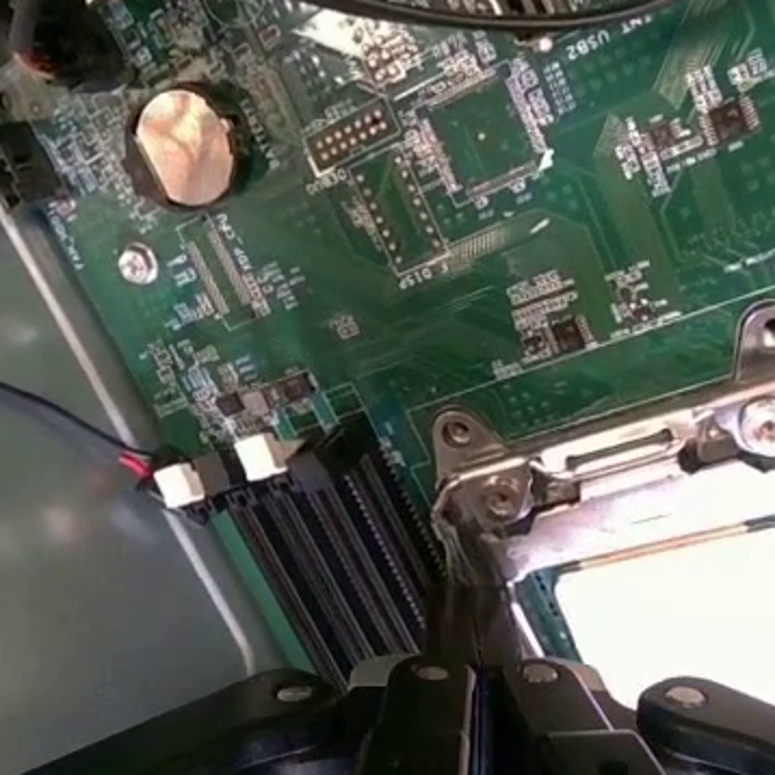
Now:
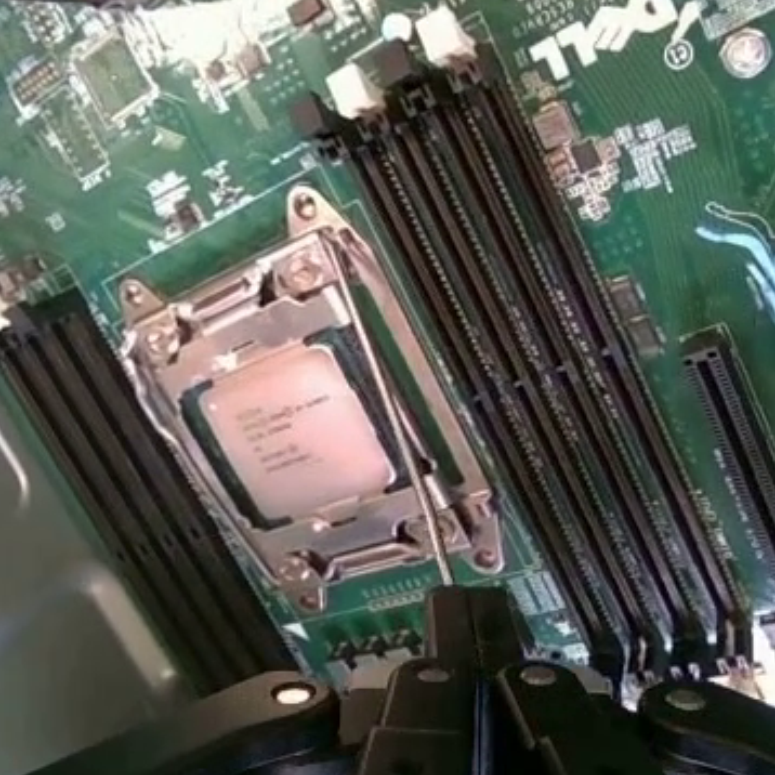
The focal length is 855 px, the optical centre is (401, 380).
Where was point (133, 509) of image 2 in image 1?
hidden
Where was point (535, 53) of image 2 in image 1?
out of view
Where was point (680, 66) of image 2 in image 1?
out of view
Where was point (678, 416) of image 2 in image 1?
out of view
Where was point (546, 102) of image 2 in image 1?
out of view
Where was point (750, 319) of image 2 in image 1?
out of view
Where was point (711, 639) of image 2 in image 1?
out of view
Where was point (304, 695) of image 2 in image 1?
on the gripper
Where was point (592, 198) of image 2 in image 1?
out of view
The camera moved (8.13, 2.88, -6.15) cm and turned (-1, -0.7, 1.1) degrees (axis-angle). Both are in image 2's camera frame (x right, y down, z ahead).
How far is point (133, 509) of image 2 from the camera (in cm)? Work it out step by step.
In image 1: hidden, so can't triangulate
Estimated depth ≈ 24.7 cm
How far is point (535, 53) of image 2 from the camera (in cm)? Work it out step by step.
In image 1: out of view, so can't triangulate
Estimated depth ≈ 16.5 cm
